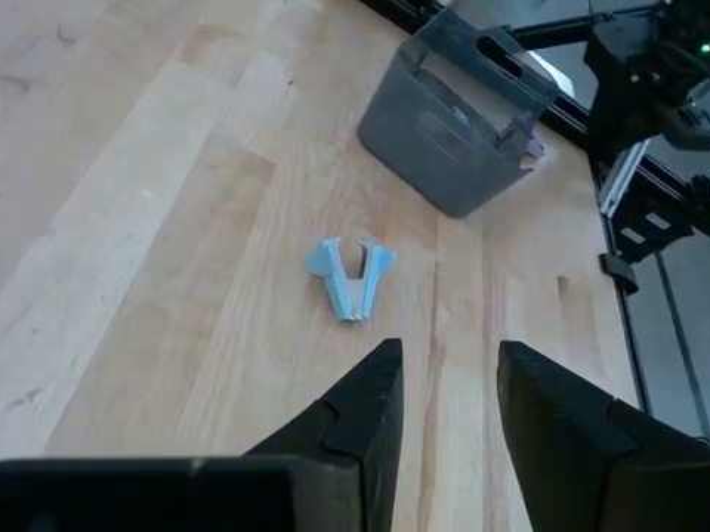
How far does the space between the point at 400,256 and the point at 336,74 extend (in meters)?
0.190

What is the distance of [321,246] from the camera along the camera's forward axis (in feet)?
1.003

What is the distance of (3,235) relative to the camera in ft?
0.811

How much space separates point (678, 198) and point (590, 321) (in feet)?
1.194

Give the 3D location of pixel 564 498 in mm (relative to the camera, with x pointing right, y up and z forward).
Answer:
(32, -35, 69)

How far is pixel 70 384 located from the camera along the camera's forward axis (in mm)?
228

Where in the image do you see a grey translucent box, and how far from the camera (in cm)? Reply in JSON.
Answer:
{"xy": [460, 126], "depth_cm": 35.4}

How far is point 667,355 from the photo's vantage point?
2.114m

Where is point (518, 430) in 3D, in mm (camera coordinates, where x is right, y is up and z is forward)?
(31, -31, 88)

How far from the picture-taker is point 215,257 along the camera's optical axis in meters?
0.292

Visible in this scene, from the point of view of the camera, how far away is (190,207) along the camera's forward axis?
0.302 metres

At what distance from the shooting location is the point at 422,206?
1.331 feet

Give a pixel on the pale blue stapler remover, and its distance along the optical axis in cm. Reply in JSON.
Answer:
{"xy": [352, 285], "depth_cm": 30.8}

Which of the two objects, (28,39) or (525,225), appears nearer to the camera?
(28,39)

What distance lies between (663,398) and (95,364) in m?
2.306

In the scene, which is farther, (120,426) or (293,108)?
(293,108)

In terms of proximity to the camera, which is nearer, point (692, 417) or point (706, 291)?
point (692, 417)

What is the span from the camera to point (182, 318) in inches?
10.47

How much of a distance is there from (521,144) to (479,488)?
0.316 m
